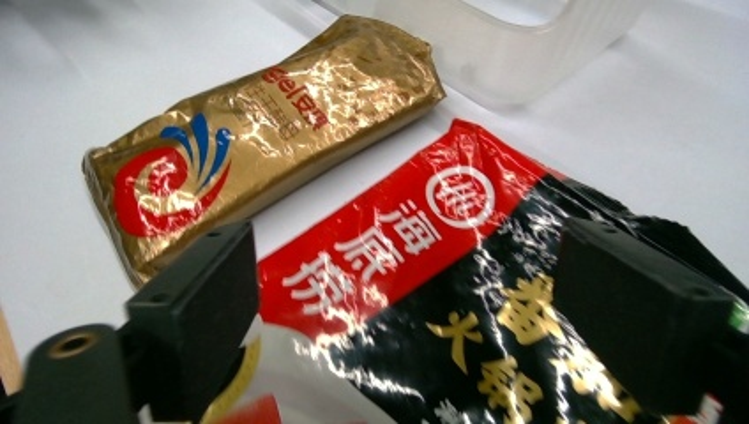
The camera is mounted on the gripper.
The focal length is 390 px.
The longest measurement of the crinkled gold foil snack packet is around 17.7 centimeters.
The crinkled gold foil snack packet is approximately 6.2 centimeters in width.
